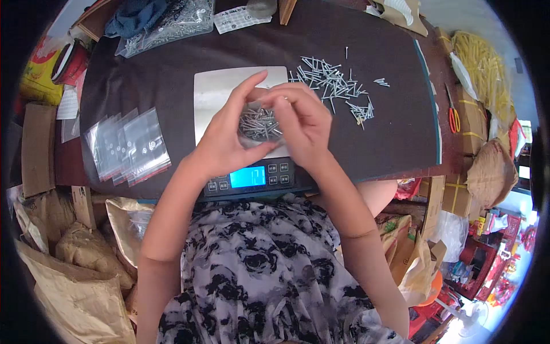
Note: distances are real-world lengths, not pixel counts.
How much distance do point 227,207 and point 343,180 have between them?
0.252 meters

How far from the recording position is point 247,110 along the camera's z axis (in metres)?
0.239

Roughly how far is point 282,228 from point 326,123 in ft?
0.745

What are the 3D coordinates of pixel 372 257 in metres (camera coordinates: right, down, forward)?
(0.166, 0.147, 0.241)

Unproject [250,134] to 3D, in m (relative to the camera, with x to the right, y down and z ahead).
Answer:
(-0.035, -0.052, 0.249)

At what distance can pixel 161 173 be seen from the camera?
0.928 feet

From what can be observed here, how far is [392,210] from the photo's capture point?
2.052 ft

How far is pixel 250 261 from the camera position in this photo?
0.827 feet

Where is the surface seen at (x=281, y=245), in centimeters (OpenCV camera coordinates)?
(1.2, 13.7, 30.5)

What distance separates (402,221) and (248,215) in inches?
24.01

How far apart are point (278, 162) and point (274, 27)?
29.1 cm

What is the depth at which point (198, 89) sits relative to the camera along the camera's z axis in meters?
0.247

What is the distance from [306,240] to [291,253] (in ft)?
0.117

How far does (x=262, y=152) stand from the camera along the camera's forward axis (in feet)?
0.734

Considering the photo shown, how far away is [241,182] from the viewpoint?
298 mm

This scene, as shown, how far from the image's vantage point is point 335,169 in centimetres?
24.4

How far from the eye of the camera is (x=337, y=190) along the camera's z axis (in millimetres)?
248
